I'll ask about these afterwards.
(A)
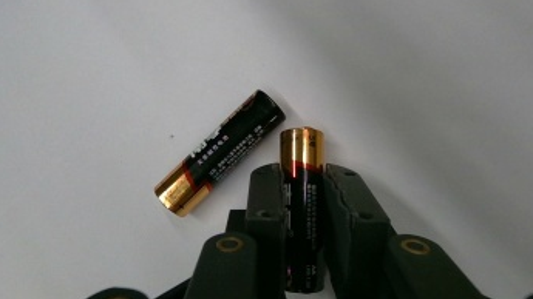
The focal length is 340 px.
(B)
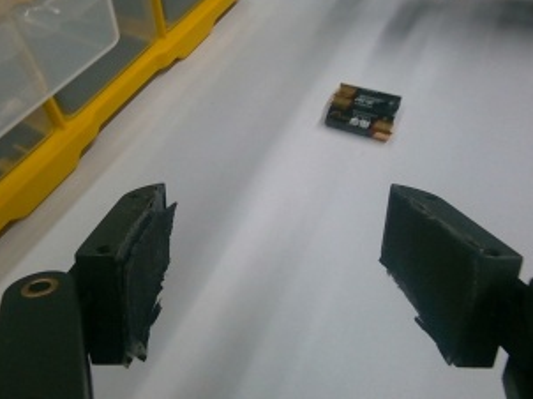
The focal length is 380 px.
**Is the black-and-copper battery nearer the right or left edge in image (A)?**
left

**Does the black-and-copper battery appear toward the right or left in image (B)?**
right

